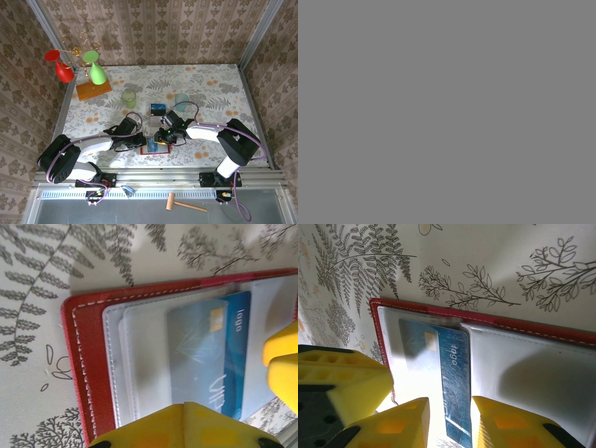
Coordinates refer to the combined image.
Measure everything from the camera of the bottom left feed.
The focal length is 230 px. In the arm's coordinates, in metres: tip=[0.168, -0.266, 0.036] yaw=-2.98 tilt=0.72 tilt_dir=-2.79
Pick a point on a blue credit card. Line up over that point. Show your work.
Blue credit card: pixel (236, 353)
Going straight down, the gripper lands at: (161, 396)
Gap right in the image ≈ 0.055 m
Gap up in the image ≈ 0.005 m
Image right, in the arm's axes = (cos(yaw), sin(yaw)) = (cos(-2.98), sin(-2.98)) = (-0.987, -0.161)
Image up, in the arm's axes = (-sin(yaw), cos(yaw)) = (0.161, -0.987)
Move = gap right × image right + gap up × image up = 0.055 × (-0.987, -0.161) + 0.005 × (0.161, -0.987) = (-0.053, -0.014) m
Target = tip + move = (0.168, -0.266) + (-0.053, -0.014) = (0.115, -0.280) m
Distance to move = √((-0.053)² + (-0.014)²) = 0.055 m
Lined up before moving (within 0.02 m)? 0.055 ≥ 0.02, so no
